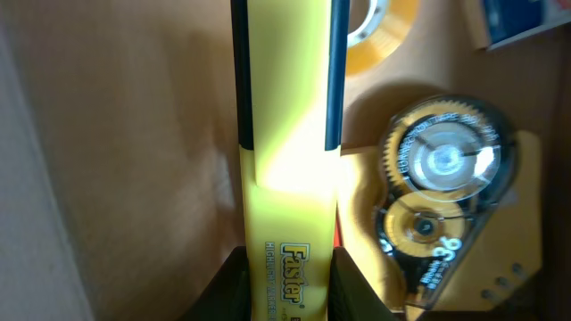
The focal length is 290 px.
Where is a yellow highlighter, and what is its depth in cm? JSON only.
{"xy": [290, 31], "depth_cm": 5.9}
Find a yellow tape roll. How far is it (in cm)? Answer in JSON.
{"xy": [385, 16], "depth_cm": 10.6}
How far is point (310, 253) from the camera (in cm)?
7.7
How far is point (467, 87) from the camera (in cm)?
11.9
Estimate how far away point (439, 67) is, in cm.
11.9
